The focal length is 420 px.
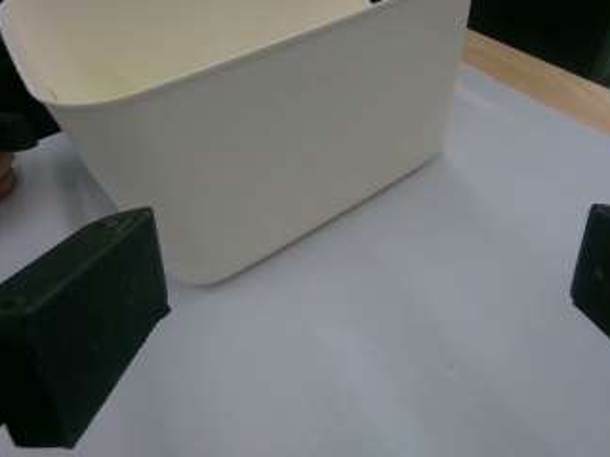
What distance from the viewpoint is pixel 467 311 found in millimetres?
246

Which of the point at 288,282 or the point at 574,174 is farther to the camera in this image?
the point at 574,174

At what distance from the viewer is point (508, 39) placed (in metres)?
1.314

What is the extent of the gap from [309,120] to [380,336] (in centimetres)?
13.1

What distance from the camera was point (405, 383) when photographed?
0.732 ft

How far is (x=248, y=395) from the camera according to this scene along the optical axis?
0.233 metres

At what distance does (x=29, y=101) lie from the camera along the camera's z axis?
36.8 centimetres

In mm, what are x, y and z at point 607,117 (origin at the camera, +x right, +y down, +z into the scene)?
(297, -110, 382)

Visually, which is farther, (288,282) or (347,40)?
(288,282)

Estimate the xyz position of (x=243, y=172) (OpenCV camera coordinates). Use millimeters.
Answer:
(-33, -30, 226)

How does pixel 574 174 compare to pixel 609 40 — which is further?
pixel 609 40

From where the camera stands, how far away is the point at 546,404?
0.204 meters

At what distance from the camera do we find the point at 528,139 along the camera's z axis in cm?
34.7

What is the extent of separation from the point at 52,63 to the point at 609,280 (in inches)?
13.18

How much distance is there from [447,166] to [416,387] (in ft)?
0.622

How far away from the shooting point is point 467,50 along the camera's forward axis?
0.505 metres

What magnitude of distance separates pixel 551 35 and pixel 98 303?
1.578 meters
